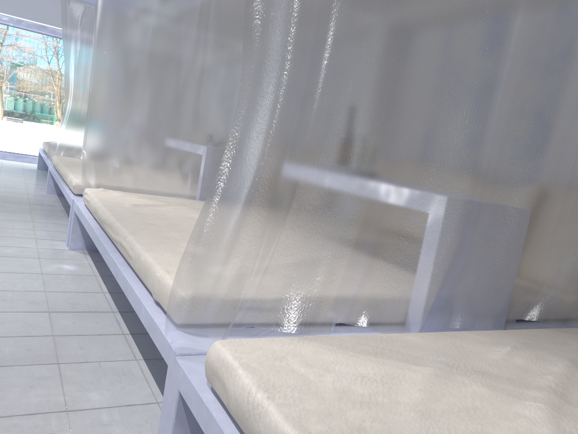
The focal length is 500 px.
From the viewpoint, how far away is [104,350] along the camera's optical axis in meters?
1.77

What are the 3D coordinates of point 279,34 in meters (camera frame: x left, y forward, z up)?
(0.02, 1.10, 0.40)

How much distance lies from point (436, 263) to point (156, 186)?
2.29 m

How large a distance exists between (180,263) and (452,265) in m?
0.80

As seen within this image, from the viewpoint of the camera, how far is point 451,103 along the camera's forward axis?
54.8 inches

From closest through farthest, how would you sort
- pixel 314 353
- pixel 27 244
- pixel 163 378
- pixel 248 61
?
pixel 314 353 < pixel 248 61 < pixel 163 378 < pixel 27 244

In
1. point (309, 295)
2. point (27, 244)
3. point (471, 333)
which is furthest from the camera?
point (27, 244)

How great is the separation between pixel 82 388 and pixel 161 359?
33 cm

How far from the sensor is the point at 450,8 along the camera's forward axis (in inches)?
52.4

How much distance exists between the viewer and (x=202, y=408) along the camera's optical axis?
0.96 metres

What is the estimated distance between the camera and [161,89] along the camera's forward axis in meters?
3.15

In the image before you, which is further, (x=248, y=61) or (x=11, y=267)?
(x=11, y=267)

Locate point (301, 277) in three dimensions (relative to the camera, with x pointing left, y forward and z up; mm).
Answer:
(-32, 1257, -151)

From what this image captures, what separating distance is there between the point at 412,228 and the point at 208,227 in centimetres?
60

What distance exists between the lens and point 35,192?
4879mm

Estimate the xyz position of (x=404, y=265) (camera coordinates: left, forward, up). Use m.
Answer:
(-0.33, 1.44, -0.14)

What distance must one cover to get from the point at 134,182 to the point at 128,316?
1.28m

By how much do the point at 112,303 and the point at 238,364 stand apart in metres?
1.51

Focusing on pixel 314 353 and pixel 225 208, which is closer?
pixel 314 353

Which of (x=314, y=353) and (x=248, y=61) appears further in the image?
(x=248, y=61)

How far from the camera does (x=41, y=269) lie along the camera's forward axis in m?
2.55

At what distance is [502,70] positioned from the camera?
1.40m

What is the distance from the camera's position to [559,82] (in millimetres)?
1575
